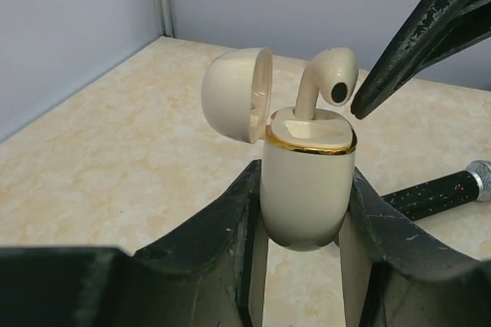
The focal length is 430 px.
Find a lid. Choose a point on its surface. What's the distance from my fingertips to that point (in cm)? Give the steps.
Where the fingertips would meet: pixel (302, 175), depth ≈ 14.9 cm
Lid: pixel (238, 75), depth ≈ 9.4 cm
Forward = object depth − fingertip depth = 9.4 − 14.9 = -5.5 cm
Right of the fingertips ≈ -1.4 cm
Down from the fingertips ≈ -2.9 cm
Total distance = √(forward² + right² + down²) = √((-5.5)² + (-1.4)² + (-2.9)²) = 6.4 cm
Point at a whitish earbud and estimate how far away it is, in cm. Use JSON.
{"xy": [340, 67], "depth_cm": 10.9}
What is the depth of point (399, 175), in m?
0.580
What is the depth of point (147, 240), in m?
0.476
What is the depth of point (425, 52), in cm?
12.6
